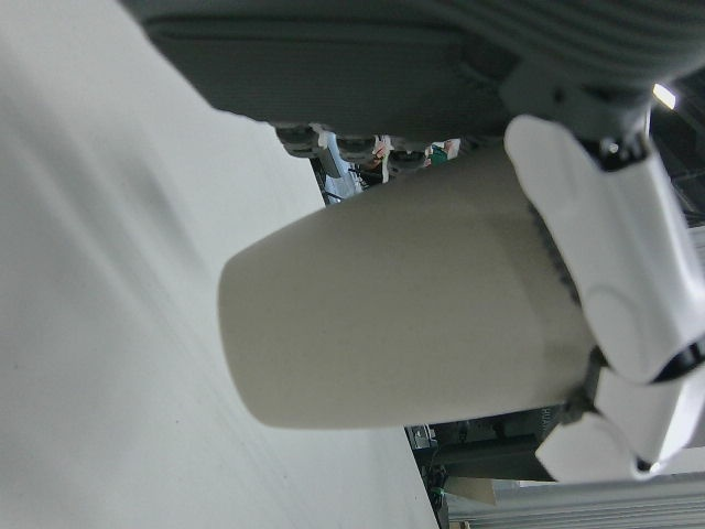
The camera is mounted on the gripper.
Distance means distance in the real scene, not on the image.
measured distance the spot at pixel x=67, y=261 to the spot at pixel x=422, y=170: 17.2 cm
camera range to the spot at pixel x=220, y=143: 39.7 cm
the spot at pixel x=660, y=395 camera distance: 8.5 cm
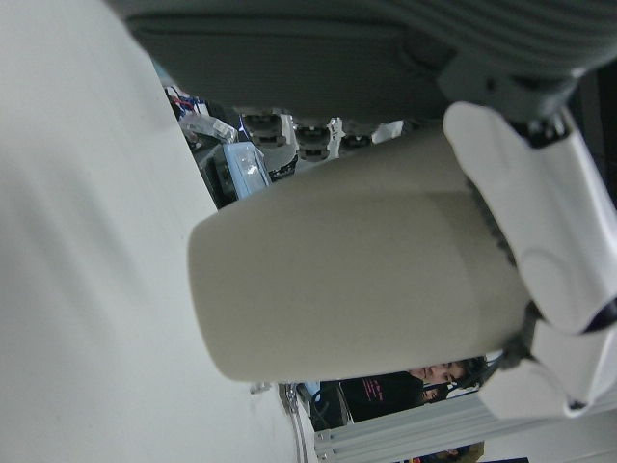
measured distance the spot at pixel x=253, y=424 to the spot at pixel x=447, y=177: 42.4 cm
camera range to the spot at pixel x=450, y=260: 10.7 cm
the spot at pixel x=47, y=261 camera distance: 25.2 cm
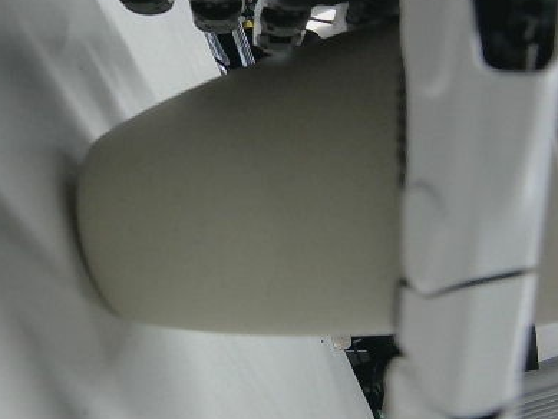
measured distance the spot at pixel x=271, y=210 to the spot at pixel x=471, y=409: 4.6 cm
camera range to the spot at pixel x=471, y=409: 11.3 cm
the spot at pixel x=228, y=393 camera distance: 26.0 cm
